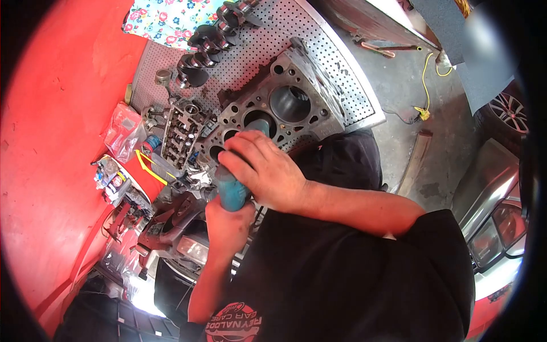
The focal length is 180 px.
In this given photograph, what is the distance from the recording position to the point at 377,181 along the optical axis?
1.285 feet

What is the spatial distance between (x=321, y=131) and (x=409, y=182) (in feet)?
4.862

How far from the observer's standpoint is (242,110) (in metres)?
0.327

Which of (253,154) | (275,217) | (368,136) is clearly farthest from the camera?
(368,136)

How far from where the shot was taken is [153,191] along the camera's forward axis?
106.5cm

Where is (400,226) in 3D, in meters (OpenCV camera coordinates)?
(0.210, 0.078, 0.211)

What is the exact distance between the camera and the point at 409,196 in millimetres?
1293

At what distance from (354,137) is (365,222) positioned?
33.9 centimetres

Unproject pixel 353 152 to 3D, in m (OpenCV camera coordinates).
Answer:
(0.240, -0.068, 0.441)

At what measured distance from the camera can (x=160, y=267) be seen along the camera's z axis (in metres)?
1.789

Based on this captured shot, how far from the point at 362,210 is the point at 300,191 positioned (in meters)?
0.105

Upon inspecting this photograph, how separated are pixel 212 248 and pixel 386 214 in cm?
28.1

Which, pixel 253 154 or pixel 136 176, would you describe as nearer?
pixel 253 154

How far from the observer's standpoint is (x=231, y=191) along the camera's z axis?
240 mm

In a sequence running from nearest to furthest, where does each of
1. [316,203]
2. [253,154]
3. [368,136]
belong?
[253,154] < [316,203] < [368,136]

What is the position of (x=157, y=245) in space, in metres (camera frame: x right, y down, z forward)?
(-1.692, 1.054, 2.165)

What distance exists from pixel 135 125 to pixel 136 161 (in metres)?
0.255

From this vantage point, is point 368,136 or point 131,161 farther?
point 131,161

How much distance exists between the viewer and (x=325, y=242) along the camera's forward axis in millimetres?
223

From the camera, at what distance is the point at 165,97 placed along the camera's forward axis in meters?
0.658

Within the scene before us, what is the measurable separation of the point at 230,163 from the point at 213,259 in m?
0.154

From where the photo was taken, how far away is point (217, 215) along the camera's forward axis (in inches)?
9.96
